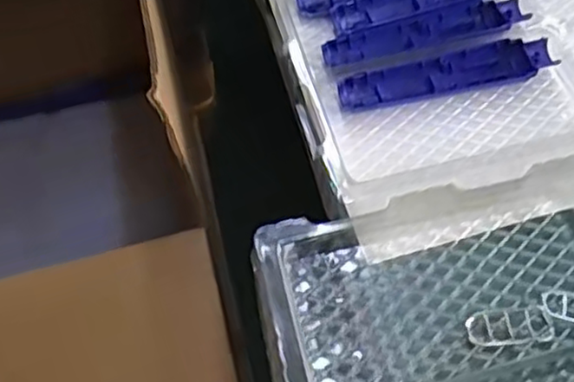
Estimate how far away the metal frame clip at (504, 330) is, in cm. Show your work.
Edge pixels: (466, 332), (551, 323)
Actual size ~ 5.2 cm
Size in the image = sqrt((551 - 466)**2 + (332 - 323)**2) = 85 px
Focal length ~ 680 px
Depth = focal length * actual size / size in the image = 680 * 5.2 / 85 = 41.6 cm
